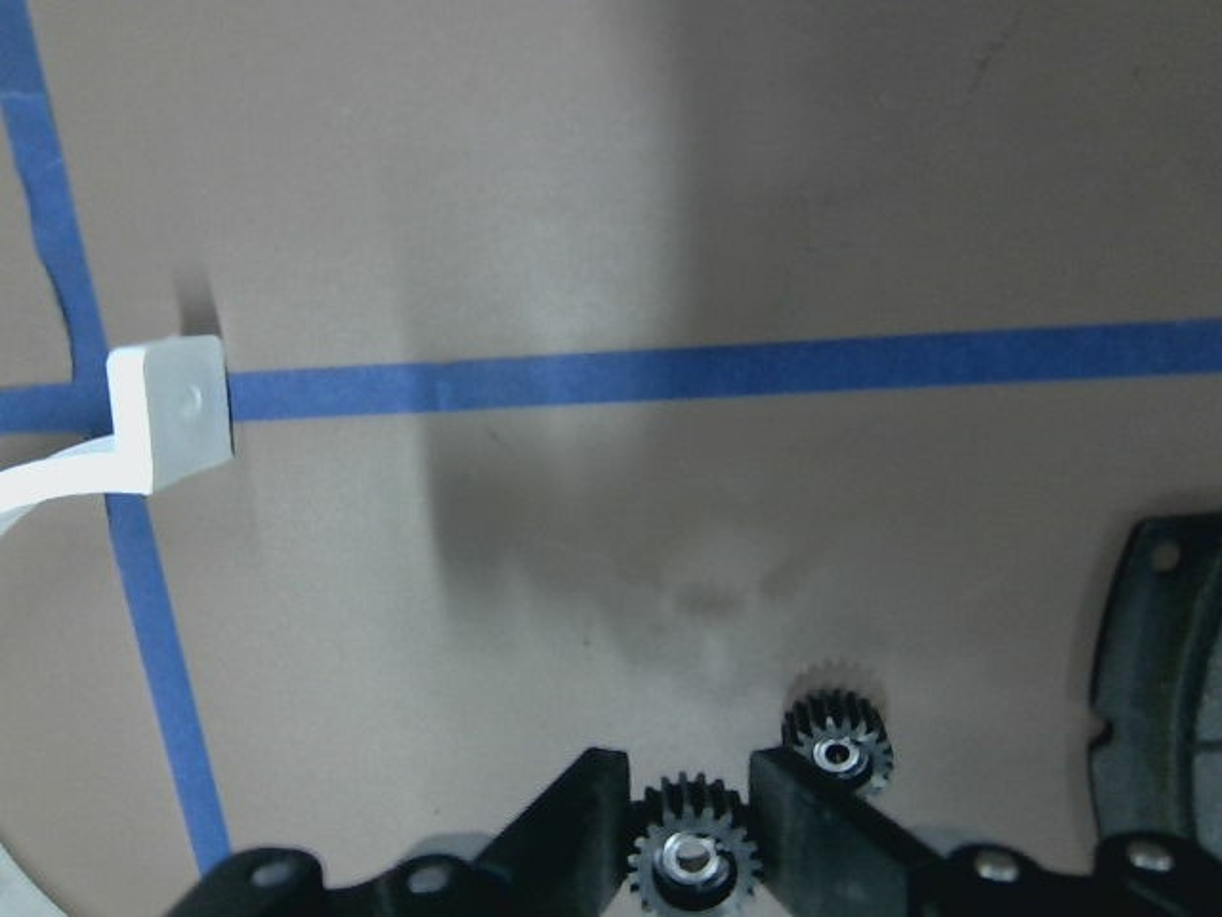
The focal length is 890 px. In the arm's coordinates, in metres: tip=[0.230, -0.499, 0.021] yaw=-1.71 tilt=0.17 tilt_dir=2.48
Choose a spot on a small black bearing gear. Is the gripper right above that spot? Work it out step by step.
Small black bearing gear: pixel (697, 862)
Where the gripper would land: (684, 779)
Offset right in the picture ≈ 0.002 m
Offset up in the picture ≈ -0.001 m
Picture right, in the arm's axes = (cos(yaw), sin(yaw)) = (cos(-1.71), sin(-1.71)) = (-0.139, -0.990)
Picture up, in the arm's axes = (-sin(yaw), cos(yaw)) = (0.990, -0.139)
Move = offset right × picture right + offset up × picture up = 0.002 × (-0.139, -0.990) + (-0.001) × (0.990, -0.139) = (-0.001, -0.002) m
Goal = tip + move = (0.230, -0.499) + (-0.001, -0.002) = (0.229, -0.501) m
Distance to move = √((-0.001)² + (-0.002)²) = 0.002 m
Lined up (within 0.02 m)? 0.002 < 0.02, so yes
